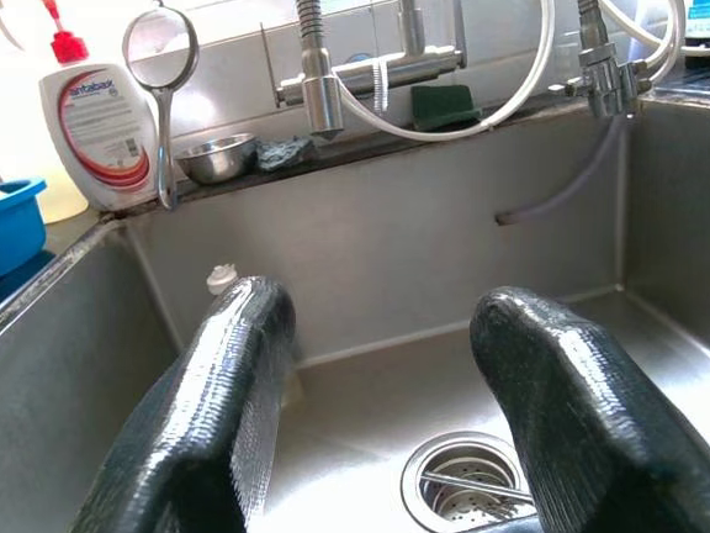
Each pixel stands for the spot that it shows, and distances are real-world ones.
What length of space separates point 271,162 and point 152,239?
0.493 ft

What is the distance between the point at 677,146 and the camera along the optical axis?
0.443 meters

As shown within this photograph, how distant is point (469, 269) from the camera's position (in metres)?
0.562

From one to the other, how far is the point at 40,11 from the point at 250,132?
0.706 feet

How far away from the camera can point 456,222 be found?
1.767 feet

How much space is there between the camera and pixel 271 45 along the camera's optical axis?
49.6cm

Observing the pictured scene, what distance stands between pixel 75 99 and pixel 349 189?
0.270 metres

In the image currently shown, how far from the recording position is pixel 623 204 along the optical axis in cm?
53.7

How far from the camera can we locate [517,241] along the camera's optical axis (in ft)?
1.817

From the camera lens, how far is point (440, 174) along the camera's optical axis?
0.516 meters

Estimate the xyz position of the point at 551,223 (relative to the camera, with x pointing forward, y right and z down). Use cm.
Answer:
(55.0, 22.1, -4.8)

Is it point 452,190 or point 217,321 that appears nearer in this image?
point 217,321

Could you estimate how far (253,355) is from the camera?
69 millimetres

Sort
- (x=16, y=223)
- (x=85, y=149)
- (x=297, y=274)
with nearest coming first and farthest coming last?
(x=16, y=223), (x=85, y=149), (x=297, y=274)

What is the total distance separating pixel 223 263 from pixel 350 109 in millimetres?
210

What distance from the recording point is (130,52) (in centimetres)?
48.5

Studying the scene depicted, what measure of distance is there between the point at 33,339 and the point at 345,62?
0.379 m

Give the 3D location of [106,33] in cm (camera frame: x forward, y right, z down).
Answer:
(47.8, -24.2, -22.7)

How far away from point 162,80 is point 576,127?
1.397 feet

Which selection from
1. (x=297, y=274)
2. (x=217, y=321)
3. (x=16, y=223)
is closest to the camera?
(x=217, y=321)

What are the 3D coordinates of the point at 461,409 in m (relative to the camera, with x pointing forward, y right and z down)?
(0.488, 0.107, 0.142)

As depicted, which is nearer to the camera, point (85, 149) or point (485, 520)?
point (485, 520)

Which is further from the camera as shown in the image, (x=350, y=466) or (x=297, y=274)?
(x=297, y=274)
